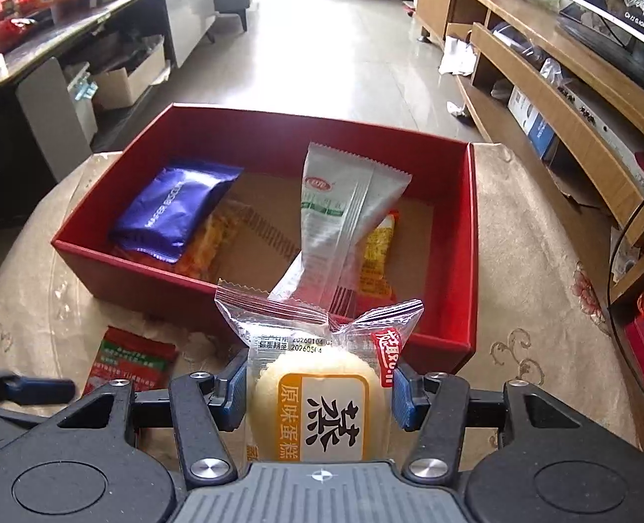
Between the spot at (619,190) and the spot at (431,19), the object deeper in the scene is the spot at (431,19).
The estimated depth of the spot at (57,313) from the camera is 0.254 metres.
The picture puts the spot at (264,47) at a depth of 1.293 metres.
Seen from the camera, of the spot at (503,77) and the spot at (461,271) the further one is the spot at (503,77).
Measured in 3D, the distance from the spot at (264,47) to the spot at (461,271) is 1.411 metres.
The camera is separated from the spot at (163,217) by 0.252 metres.
